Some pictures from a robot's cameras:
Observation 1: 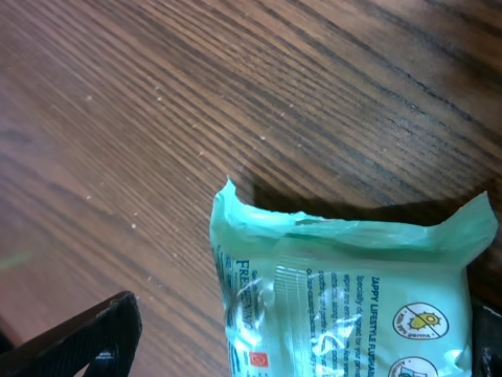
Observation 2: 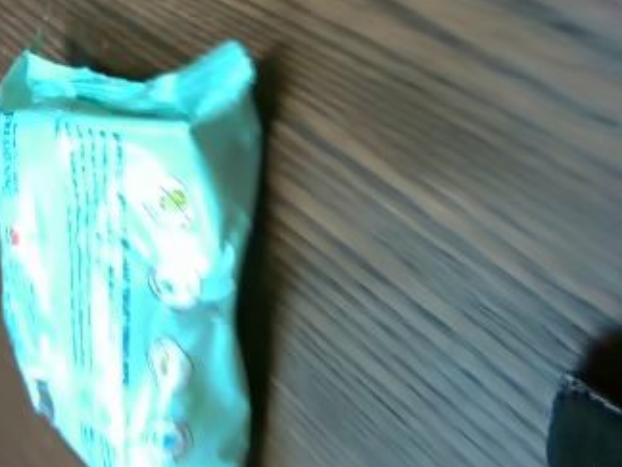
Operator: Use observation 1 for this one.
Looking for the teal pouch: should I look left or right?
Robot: right
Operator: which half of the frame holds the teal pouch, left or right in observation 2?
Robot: left
